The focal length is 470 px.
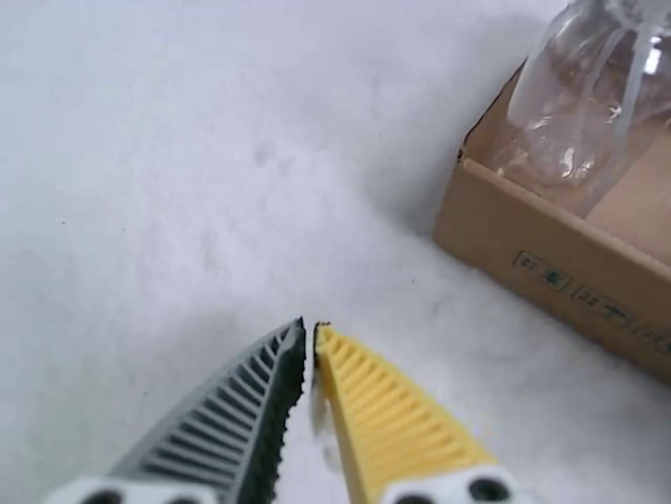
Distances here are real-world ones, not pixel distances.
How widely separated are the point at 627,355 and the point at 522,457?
5.3 centimetres

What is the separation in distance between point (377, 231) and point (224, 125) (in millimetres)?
96

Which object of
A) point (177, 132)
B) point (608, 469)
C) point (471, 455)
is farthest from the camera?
point (177, 132)

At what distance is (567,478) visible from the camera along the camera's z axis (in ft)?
0.507

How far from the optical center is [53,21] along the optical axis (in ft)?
0.913

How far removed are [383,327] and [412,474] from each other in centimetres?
9.6

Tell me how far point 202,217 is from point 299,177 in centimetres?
4.6

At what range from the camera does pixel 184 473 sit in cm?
8.3

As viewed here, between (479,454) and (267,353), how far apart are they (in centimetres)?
5.5

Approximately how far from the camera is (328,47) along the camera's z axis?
0.255 metres

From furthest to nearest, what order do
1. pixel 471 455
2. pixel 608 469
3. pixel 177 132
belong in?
pixel 177 132 > pixel 608 469 > pixel 471 455

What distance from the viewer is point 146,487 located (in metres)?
0.078

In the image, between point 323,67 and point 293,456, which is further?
point 323,67

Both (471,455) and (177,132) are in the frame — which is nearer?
(471,455)

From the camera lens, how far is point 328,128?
22.8cm

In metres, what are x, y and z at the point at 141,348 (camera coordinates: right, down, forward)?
(-0.075, 0.035, 0.182)

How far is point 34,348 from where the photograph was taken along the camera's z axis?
185 mm

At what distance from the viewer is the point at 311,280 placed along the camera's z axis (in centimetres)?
19.2

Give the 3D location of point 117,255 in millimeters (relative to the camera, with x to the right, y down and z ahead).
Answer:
(-93, 0, 202)

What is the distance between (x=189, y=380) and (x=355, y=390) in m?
0.090

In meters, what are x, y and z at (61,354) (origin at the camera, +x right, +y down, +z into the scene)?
(-0.106, 0.038, 0.183)

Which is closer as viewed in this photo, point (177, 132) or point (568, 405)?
point (568, 405)

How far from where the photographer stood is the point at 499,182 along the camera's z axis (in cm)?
14.7
